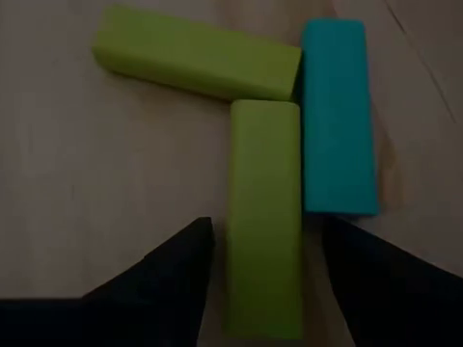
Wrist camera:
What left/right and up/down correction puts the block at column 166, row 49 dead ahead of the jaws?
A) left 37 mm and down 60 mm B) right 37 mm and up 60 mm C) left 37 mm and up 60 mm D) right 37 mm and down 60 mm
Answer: C)
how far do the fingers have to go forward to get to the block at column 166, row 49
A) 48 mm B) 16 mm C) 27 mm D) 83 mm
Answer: C)
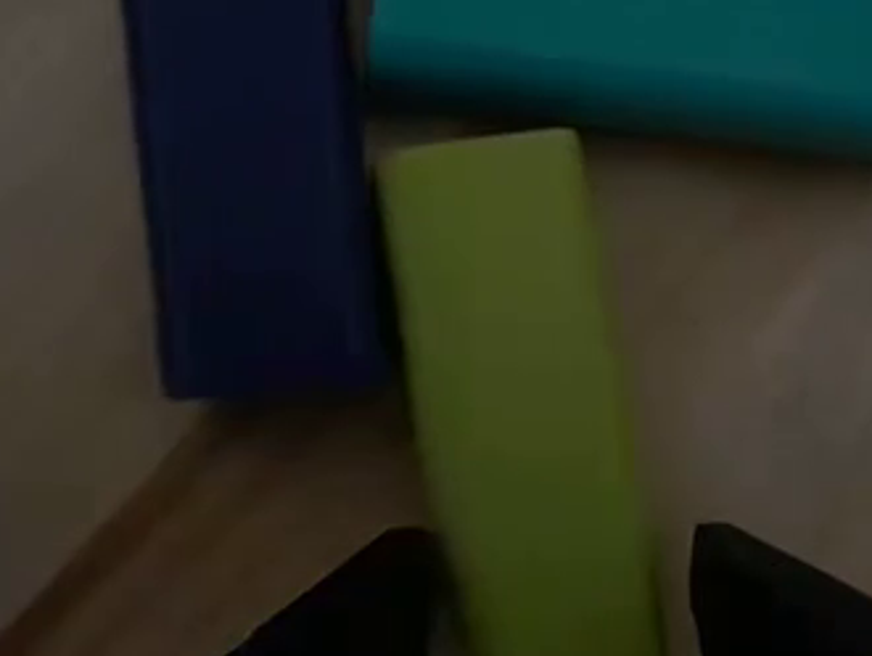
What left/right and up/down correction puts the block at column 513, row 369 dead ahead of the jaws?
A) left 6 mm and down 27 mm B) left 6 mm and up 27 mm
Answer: B)
